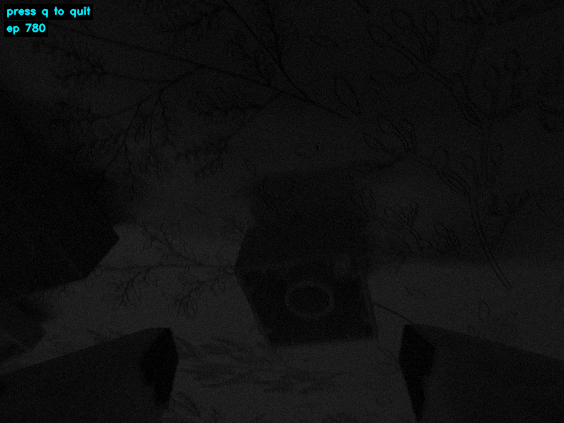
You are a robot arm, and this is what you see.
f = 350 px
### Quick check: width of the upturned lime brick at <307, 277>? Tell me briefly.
Roughly 1.2 in.

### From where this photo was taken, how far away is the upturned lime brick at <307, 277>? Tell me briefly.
Looks like 3.5 in.

